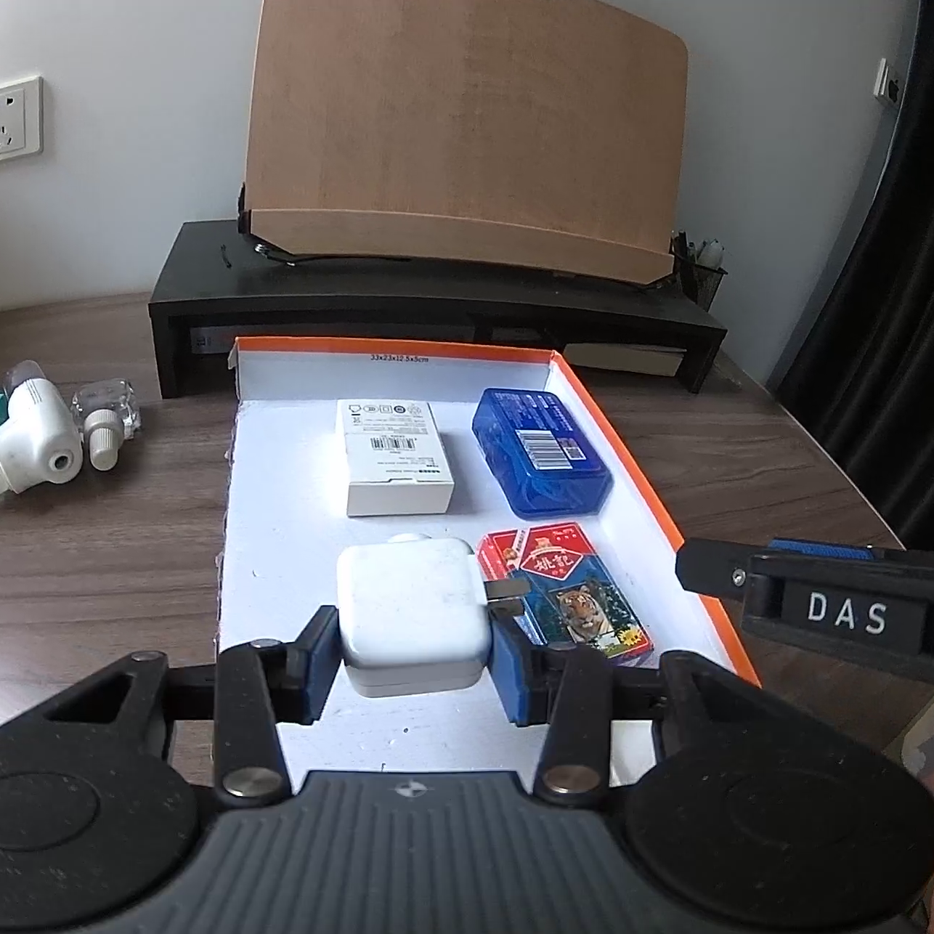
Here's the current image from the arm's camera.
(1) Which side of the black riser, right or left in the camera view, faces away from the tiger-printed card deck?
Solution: left
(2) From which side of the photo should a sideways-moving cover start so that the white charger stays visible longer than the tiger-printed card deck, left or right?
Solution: right
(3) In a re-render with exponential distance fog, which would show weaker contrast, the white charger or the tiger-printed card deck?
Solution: the tiger-printed card deck
